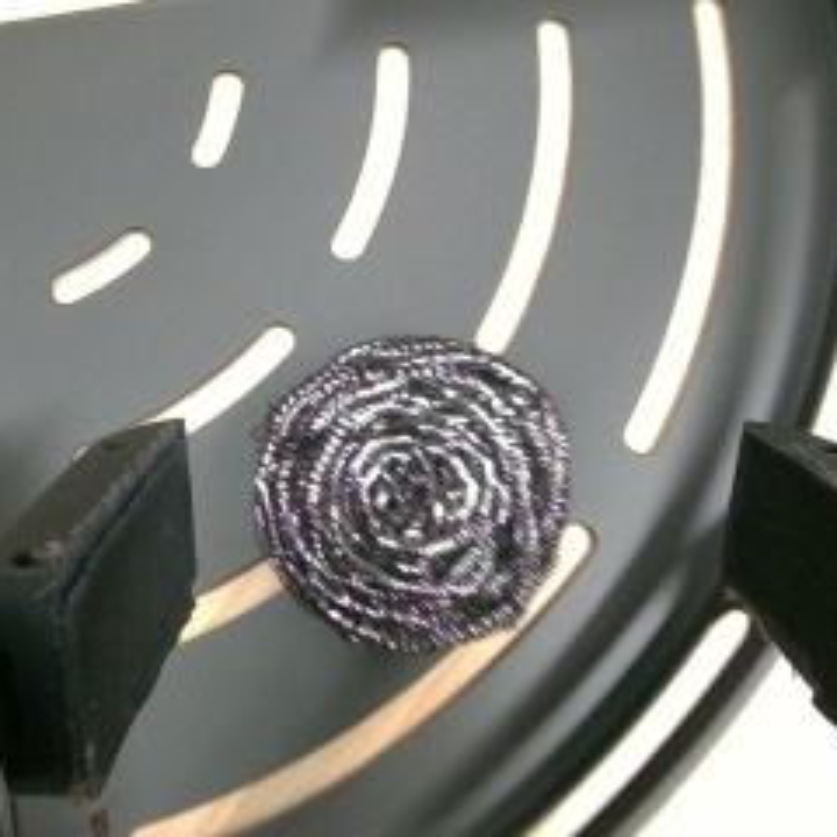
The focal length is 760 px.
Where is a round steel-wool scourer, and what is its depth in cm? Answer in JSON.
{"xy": [413, 493], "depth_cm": 12.9}
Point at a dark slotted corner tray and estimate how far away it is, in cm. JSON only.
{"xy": [737, 210], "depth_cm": 18.4}
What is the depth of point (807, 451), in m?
0.088
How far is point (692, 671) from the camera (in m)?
0.166
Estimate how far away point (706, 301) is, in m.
0.180
